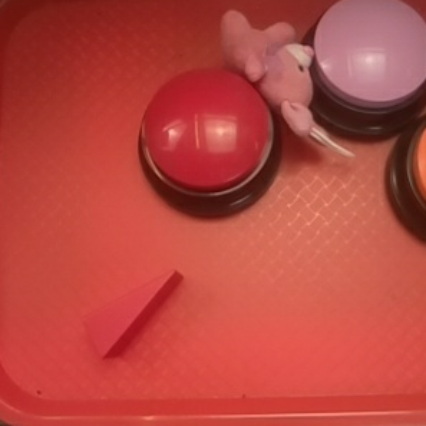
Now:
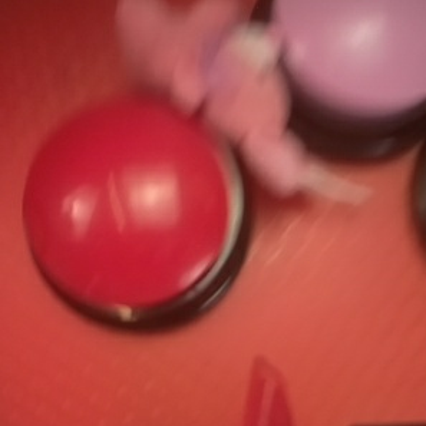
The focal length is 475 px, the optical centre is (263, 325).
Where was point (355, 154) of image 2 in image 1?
[354, 132]
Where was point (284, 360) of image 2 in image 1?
[282, 256]
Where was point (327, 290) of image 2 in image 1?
[319, 217]
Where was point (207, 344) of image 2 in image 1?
[234, 235]
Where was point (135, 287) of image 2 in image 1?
[198, 179]
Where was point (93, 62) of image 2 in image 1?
[201, 48]
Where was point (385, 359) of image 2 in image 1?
[349, 270]
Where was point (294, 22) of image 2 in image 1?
[324, 41]
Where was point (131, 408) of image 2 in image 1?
[177, 265]
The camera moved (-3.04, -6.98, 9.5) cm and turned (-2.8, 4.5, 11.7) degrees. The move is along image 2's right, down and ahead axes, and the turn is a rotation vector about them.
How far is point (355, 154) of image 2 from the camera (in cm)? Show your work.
Match in image 1: (354, 132)
Lens distortion: small
With the camera's turn undone = (354, 132) rotated by (2.8, -4.5, -11.7) degrees = (274, 95)
Shift in x = 274 − 355 = -81 px
Pixels from centre = 274 − 263 = 11 px
Depth = (focal length × move right − pixels from centre × move ahead) / shift = (475 × (-3.04) − 11 × 9.5) / (-81) = (-1444 − 104.5) / (-81) = -1548.5 / (-81) = 19.1 cm
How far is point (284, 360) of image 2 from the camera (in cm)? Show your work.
Match in image 1: (282, 256)
Lens distortion: small
With the camera's turn undone = (282, 256) rotated by (2.8, -4.5, -11.7) degrees = (228, 234)
Shift in y = 234 − 360 = -126 px
Pixels from centre = 234 − 325 = -91 px
Depth = (focal length × move down − pixels from centre × move ahead) / shift = (475 × (-6.98) − (-91) × 9.5) / (-126) = (-3315.5 − (-864.5)) / (-126) = -2451 / (-126) = 19.5 cm
